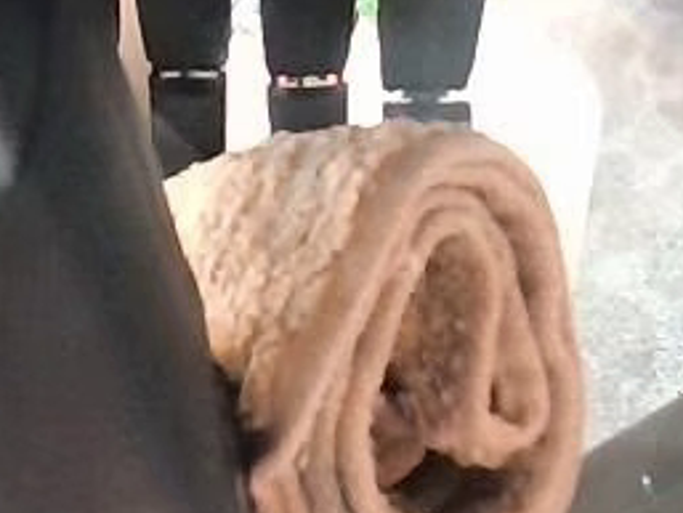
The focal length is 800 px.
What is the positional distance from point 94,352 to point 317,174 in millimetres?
32

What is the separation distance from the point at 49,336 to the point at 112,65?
24 mm

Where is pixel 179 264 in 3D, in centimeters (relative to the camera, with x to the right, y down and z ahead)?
(-1.7, 0.1, 8.2)

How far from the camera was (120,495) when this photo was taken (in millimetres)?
84

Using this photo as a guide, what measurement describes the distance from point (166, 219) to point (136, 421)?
0.020m

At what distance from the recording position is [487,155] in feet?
0.288

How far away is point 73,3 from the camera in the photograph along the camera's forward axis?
0.201 ft

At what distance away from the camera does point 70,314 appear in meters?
0.069

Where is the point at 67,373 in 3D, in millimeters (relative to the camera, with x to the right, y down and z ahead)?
(-25, 11, 72)

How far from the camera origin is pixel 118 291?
0.072 m

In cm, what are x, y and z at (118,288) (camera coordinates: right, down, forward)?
(-2.0, 0.3, 7.2)

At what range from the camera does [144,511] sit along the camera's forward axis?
0.086 meters

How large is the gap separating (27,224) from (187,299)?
25mm

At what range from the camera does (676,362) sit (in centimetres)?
74.9

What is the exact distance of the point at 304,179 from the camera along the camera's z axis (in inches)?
3.53

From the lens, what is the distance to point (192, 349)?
8.5cm
